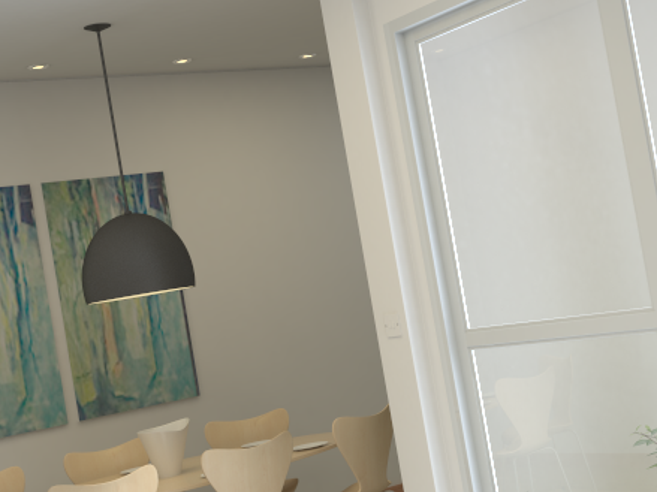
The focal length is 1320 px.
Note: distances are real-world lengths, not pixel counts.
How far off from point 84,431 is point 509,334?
3.71 metres

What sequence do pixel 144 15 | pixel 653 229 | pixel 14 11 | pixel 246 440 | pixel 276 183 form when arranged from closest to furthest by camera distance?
pixel 653 229
pixel 14 11
pixel 144 15
pixel 246 440
pixel 276 183

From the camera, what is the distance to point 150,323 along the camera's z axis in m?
8.76

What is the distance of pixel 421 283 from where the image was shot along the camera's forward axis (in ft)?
19.8

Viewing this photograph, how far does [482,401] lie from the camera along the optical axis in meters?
5.88

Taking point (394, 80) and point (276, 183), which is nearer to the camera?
point (394, 80)

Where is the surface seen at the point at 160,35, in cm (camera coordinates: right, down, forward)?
(-97, -123, 784)

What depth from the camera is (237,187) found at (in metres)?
9.23

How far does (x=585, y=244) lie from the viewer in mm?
5193

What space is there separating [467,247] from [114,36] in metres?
2.87

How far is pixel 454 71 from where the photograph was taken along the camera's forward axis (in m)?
5.76

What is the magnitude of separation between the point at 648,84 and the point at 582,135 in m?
0.41

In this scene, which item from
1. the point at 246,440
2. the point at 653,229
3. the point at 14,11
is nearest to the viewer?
the point at 653,229

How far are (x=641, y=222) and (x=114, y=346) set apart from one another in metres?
4.54

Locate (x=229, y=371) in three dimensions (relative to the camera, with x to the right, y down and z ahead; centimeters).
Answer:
(-65, 84, 903)

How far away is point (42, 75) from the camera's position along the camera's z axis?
8.50 meters

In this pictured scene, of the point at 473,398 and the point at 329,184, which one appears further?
the point at 329,184

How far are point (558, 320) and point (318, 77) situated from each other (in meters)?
4.68

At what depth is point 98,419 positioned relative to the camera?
852cm

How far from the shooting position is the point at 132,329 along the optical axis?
8684 millimetres

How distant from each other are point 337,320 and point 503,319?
12.8ft

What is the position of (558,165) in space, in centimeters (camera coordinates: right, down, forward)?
(93, -33, 527)

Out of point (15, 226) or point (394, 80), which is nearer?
point (394, 80)
